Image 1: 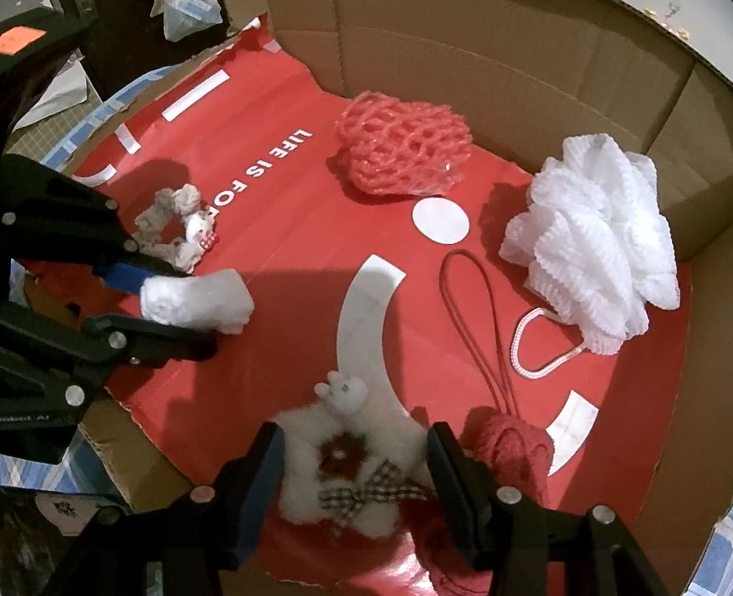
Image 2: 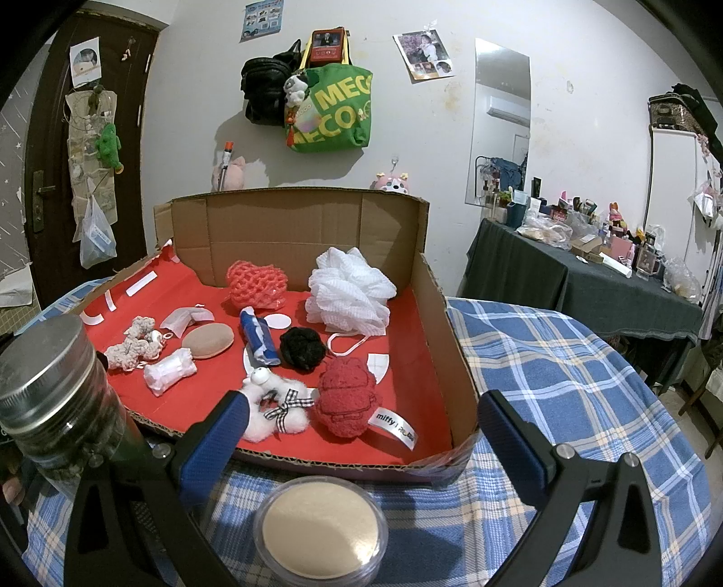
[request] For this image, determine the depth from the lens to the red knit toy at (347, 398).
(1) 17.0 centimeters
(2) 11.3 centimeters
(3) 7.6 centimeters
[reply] (1)
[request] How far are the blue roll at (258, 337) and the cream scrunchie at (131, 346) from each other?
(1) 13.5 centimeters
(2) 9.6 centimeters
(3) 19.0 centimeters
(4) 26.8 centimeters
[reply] (1)
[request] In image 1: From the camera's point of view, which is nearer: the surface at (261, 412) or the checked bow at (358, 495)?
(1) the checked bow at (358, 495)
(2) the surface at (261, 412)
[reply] (1)
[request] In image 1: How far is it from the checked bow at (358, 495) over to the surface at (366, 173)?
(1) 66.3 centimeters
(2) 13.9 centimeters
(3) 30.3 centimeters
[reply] (2)
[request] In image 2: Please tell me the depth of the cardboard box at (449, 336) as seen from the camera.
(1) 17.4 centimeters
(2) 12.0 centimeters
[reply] (1)
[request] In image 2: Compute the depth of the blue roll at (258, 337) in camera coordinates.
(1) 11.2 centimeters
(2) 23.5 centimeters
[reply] (2)
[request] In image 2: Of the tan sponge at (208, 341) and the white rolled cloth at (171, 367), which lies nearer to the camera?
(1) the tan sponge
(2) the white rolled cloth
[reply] (2)
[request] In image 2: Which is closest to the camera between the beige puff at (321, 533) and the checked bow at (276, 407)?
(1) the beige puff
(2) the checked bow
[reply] (1)
